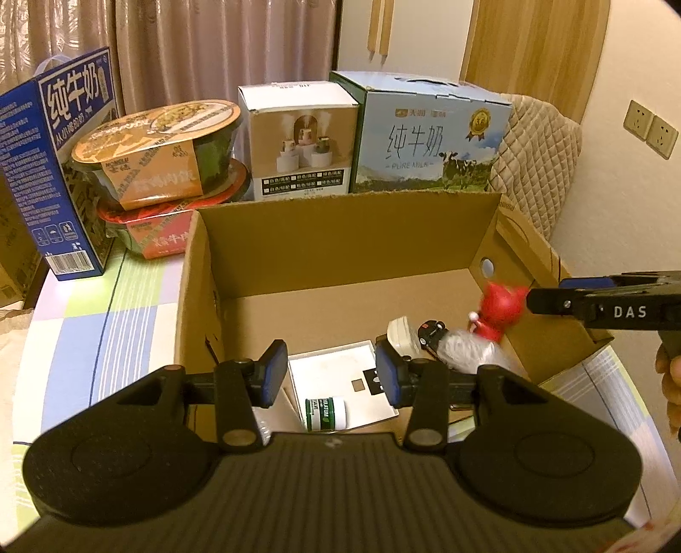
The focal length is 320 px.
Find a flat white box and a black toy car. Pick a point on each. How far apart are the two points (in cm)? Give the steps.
Flat white box: at (336, 370), depth: about 30.0 cm
Black toy car: at (430, 334), depth: about 31.5 cm
Gap in the image plane: about 10.2 cm
Depth gap = 31.5 - 30.0 = 1.5 cm
Distance = sqrt(gap in the image plane^2 + depth gap^2) = sqrt(10.2^2 + 1.5^2) = 10.3 cm
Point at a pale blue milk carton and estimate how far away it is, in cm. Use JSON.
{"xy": [430, 132], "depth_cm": 39.2}
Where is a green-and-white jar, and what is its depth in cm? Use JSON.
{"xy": [326, 414], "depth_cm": 25.1}
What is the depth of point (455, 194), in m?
0.308
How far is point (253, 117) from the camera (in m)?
0.308
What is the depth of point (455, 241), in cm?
36.3
